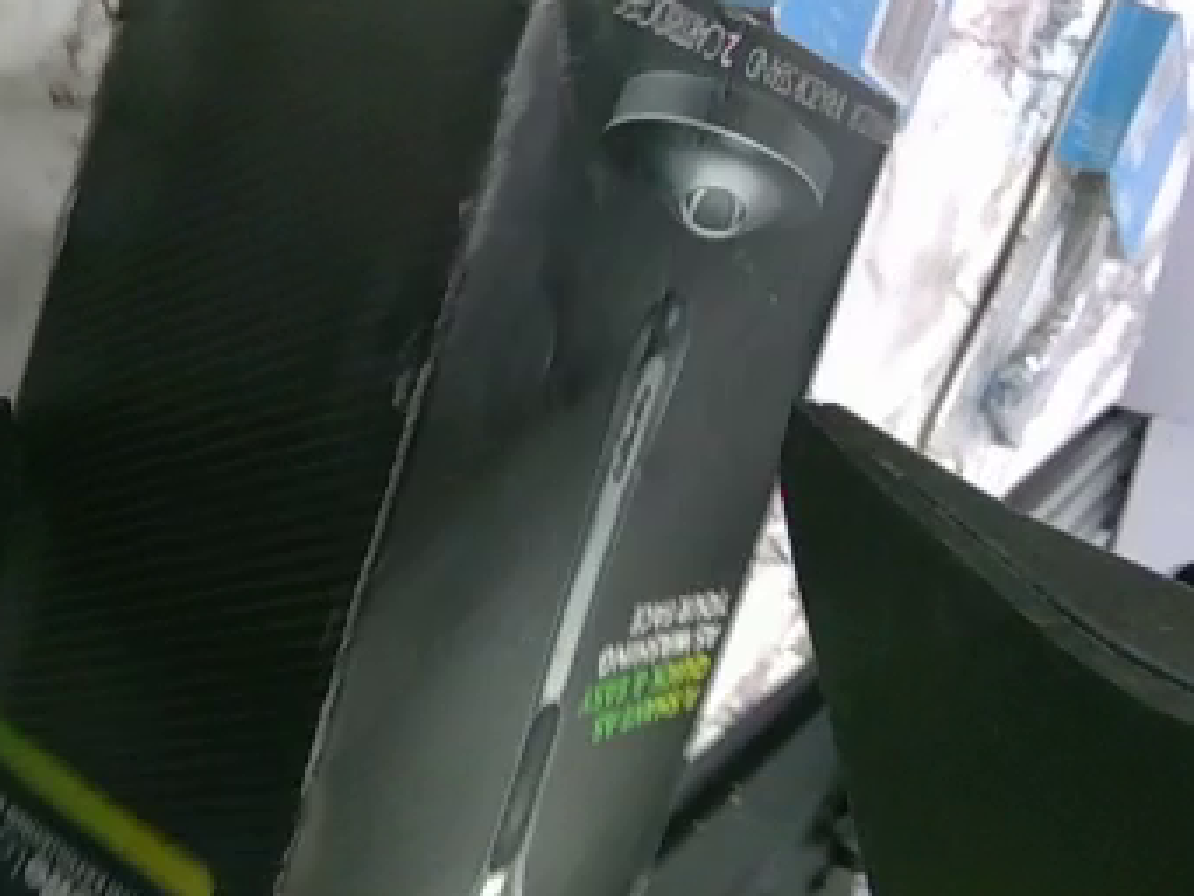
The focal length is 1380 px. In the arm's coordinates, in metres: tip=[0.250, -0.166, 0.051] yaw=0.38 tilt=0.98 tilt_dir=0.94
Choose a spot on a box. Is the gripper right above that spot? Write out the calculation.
Box: pixel (463, 225)
Going straight down, the gripper lands at: (395, 434)
Error right in the picture ≈ -0.009 m, ignoring height (the point only appears right of the landing spot because of the viewpoint)
Error up in the picture ≈ 0.032 m
Picture right, in the arm's axes = (cos(yaw), sin(yaw)) = (cos(0.38), sin(0.38)) = (0.929, 0.371)
Picture up, in the arm's axes = (-sin(yaw), cos(yaw)) = (-0.371, 0.929)
Move = error right × picture right + error up × picture up = -0.009 × (0.929, 0.371) + 0.032 × (-0.371, 0.929) = (-0.020, 0.026) m
Target = tip + move = (0.250, -0.166) + (-0.020, 0.026) = (0.230, -0.140) m
Length of the move = √((-0.020)² + 0.026²) = 0.033 m
Lined up (within 0.02 m)? 0.033 ≥ 0.02, so no
